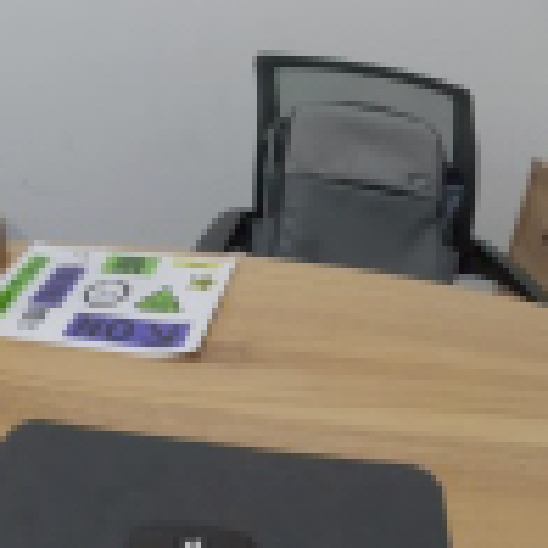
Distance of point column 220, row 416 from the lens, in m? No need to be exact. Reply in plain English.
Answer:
Maybe 0.28 m.
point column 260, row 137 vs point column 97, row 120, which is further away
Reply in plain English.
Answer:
Farther: point column 97, row 120
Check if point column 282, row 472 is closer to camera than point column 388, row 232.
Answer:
Yes.
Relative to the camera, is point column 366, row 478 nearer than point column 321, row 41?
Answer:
Yes.
